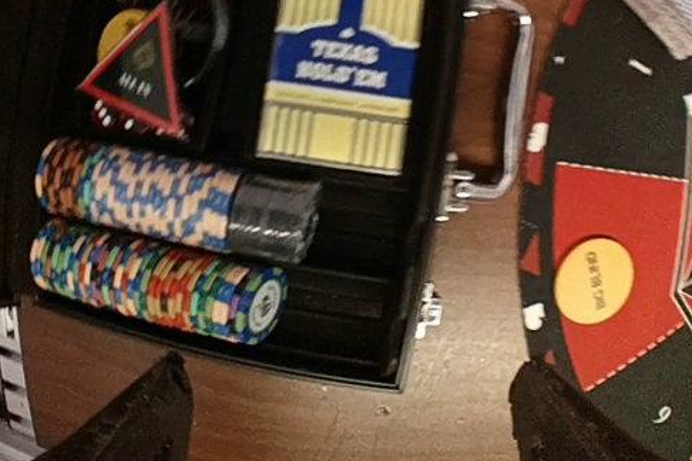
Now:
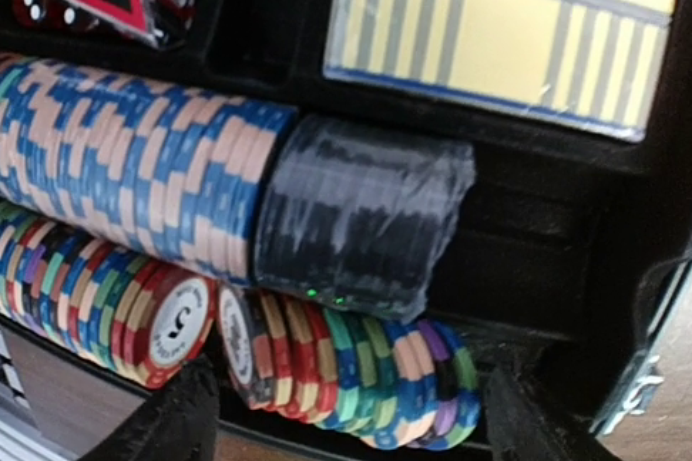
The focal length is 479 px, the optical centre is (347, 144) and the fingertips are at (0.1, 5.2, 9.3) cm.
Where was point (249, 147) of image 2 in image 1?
[227, 182]
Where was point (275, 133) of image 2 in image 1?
[237, 177]
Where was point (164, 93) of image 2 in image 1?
[186, 161]
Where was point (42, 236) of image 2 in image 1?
[104, 239]
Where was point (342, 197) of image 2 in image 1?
[263, 203]
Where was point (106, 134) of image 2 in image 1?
[161, 177]
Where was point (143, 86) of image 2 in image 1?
[176, 158]
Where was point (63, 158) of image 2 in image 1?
[138, 188]
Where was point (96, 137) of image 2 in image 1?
[156, 178]
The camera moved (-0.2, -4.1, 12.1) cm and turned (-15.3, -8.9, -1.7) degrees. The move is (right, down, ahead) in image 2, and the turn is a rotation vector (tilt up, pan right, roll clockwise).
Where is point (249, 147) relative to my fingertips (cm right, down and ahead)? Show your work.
Same point in image 1: (227, 182)
Lens distortion: small
With the camera's turn undone = (227, 182) rotated by (15.3, 8.9, 1.7) degrees = (304, 51)
Disparity in y = 51 - 147 = -96 px
Pixels from centre = 51 - 144 = -93 px
Depth = (focal length · move down - pixels from centre · move ahead) / disparity = (479 · (-4.1) - (-93) · 12.1) / (-96) = (-1963.9 - (-1125.3)) / (-96) = -838.6 / (-96) = 8.7 cm
Right of the camera = (x - centre x) · depth / focal length = (249 - 347) · 8.7 / 479 = -1.8 cm
Down from the camera = (y - centre y) · depth / focal length = (147 - 144) · 8.7 / 479 = 0.1 cm
Offset = (right, down, depth) - fingertips = (-1.8, 0.1, 8.7) - (0.1, 5.2, 9.3) = (-1.9, -5.1, -0.6) cm
Between the fingers? no
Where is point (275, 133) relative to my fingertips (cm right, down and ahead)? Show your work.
Same point in image 1: (237, 177)
Lens distortion: small
With the camera's turn undone = (237, 177) rotated by (15.3, 8.9, 1.7) degrees = (313, 46)
Disparity in y = 46 - 133 = -87 px
Pixels from centre = 46 - 144 = -98 px
Depth = (focal length · move down - pixels from centre · move ahead) / disparity = (479 · (-4.1) - (-98) · 12.1) / (-87) = (-1963.9 - (-1185.8)) / (-87) = -778.1 / (-87) = 8.9 cm
Right of the camera = (x - centre x) · depth / focal length = (275 - 347) · 8.9 / 479 = -1.3 cm
Down from the camera = (y - centre y) · depth / focal length = (133 - 144) · 8.9 / 479 = -0.2 cm
Offset = (right, down, depth) - fingertips = (-1.3, -0.2, 8.9) - (0.1, 5.2, 9.3) = (-1.4, -5.4, -0.4) cm
Between the fingers? no
